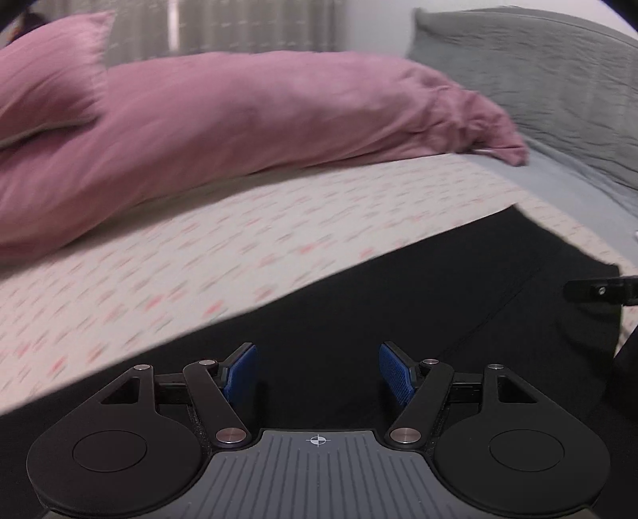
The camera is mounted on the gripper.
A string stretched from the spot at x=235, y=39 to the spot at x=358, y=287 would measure 82.9 inches.
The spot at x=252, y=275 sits 10.2 inches from the camera.
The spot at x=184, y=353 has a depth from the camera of 7.3 inches.
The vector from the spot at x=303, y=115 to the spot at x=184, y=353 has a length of 14.3 inches.
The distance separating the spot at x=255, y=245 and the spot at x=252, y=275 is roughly 1.8 inches.
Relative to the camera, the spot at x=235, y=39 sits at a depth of 58.3 inches.
